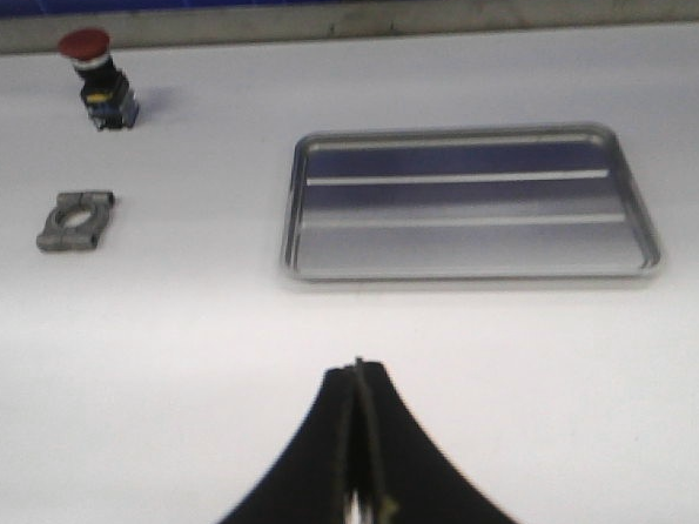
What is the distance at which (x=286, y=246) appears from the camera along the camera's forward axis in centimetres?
38.4

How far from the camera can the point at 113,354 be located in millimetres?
345

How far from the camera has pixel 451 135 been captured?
0.443 metres

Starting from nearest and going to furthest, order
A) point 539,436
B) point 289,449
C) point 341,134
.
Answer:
point 289,449 → point 539,436 → point 341,134

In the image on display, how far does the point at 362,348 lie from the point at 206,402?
3.63 inches

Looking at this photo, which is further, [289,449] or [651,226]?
[651,226]

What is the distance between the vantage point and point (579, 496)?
28.0 cm

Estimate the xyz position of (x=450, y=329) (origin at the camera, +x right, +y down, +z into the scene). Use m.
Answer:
(0.059, 0.040, 0.341)

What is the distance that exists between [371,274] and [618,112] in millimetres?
249

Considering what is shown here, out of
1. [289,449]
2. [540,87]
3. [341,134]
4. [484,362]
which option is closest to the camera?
[289,449]

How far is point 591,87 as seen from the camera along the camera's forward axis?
477mm

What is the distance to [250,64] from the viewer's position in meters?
0.536

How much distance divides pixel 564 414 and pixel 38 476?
27.4 cm

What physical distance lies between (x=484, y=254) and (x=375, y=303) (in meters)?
0.079

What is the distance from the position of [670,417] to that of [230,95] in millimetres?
406

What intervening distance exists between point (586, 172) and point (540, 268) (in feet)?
0.320

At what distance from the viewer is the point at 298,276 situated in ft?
1.207

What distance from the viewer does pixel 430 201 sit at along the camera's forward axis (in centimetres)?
40.5

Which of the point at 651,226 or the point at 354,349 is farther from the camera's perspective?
the point at 651,226

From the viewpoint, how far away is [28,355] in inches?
13.74

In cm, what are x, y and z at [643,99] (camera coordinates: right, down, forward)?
(23.3, -12.9, 46.3)

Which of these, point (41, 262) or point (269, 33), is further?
point (269, 33)

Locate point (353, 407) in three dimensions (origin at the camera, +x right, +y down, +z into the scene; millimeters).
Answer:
(1, 24, 95)
